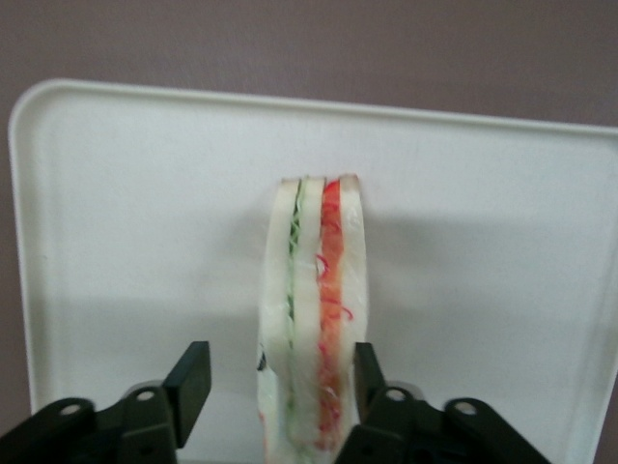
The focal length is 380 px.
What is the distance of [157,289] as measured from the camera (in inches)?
9.22

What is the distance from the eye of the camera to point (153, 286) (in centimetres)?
23.4

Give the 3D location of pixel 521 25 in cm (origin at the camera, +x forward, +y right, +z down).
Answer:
(20.4, 11.5, -11.6)

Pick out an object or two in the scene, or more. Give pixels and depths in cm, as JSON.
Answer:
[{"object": "sandwich", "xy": [314, 329], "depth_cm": 16.5}, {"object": "flat cream-beige rectangular tray", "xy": [126, 213], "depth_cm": 22.4}]

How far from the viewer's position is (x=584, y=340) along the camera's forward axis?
0.243m

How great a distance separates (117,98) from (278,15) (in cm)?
10.1

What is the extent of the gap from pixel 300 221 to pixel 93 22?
160 mm

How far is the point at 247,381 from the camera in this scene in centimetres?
24.8

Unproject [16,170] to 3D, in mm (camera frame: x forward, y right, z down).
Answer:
(217, -172, -39)

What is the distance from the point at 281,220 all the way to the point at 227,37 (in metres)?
0.108

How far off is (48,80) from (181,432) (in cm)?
20.5

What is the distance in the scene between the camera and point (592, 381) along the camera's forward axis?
9.82 inches

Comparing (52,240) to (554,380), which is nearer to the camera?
(52,240)

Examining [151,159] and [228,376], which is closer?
[151,159]

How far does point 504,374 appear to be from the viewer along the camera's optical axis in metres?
0.248

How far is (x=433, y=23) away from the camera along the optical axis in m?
0.204

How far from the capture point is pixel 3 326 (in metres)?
0.240
